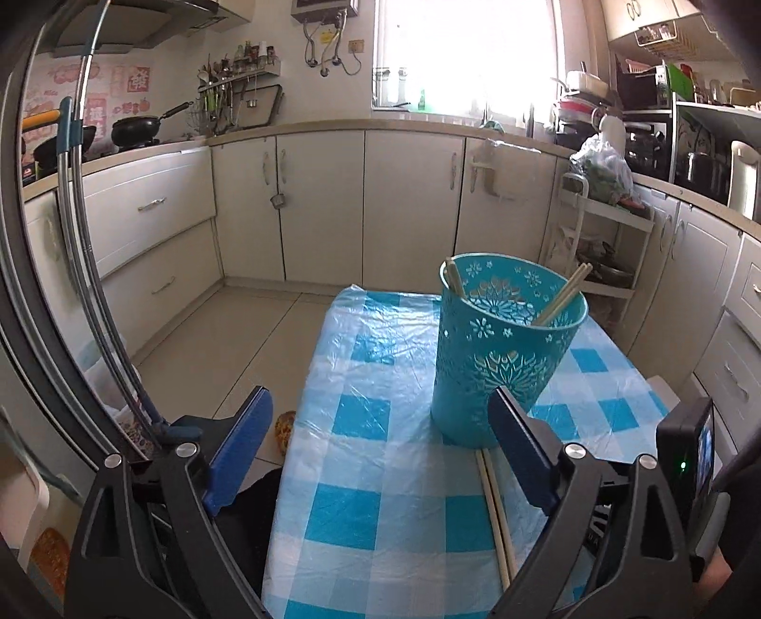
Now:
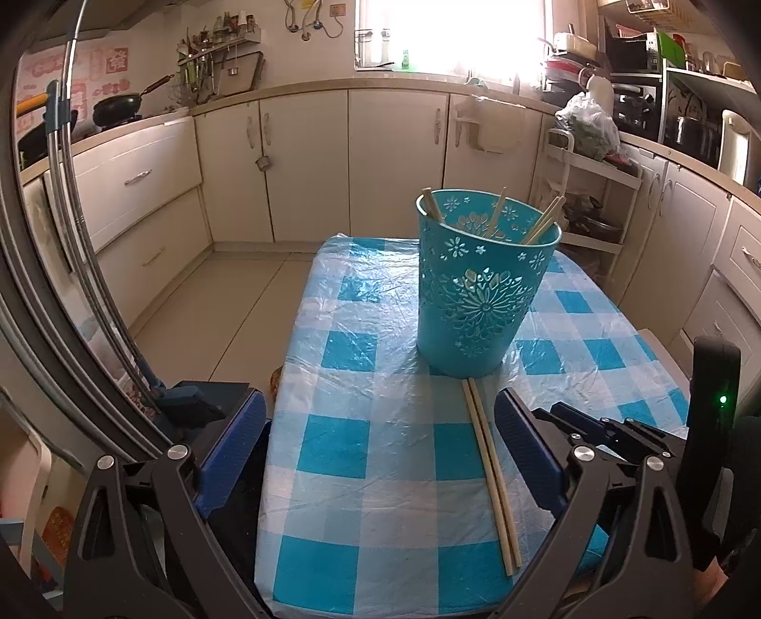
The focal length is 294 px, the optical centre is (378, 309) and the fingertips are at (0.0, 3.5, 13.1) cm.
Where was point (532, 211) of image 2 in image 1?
[555, 277]
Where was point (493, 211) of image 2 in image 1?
[515, 276]
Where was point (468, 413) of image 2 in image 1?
[481, 485]
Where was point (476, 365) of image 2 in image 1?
[491, 437]
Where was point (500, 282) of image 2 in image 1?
[524, 363]
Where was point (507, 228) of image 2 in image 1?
[529, 294]
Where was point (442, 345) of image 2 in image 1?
[458, 418]
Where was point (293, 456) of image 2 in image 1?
[301, 525]
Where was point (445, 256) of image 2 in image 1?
[470, 336]
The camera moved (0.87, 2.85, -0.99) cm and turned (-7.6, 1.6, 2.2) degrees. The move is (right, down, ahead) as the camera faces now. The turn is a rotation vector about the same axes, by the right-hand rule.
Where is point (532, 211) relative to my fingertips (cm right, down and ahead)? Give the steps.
Same point in image 1: (555, 277)
Lens distortion: too large to triangulate
Depth ≈ 25.1 cm
Right of the camera ≈ 15.3 cm
Down from the camera ≈ -9.8 cm
Offset = (right, down, depth) − fingertips = (15.3, -9.8, 25.1) − (0.0, 3.5, 13.1) = (15.3, -13.3, 12.0) cm
Between the fingers? no
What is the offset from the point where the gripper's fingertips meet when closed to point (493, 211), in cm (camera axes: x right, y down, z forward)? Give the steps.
Same point in image 1: (515, 276)
Lens distortion: too large to triangulate
Depth ≈ 28.2 cm
Right of the camera ≈ 12.2 cm
Down from the camera ≈ -10.5 cm
Offset = (right, down, depth) − fingertips = (12.2, -10.5, 28.2) − (0.0, 3.5, 13.1) = (12.2, -14.0, 15.1) cm
Between the fingers? no
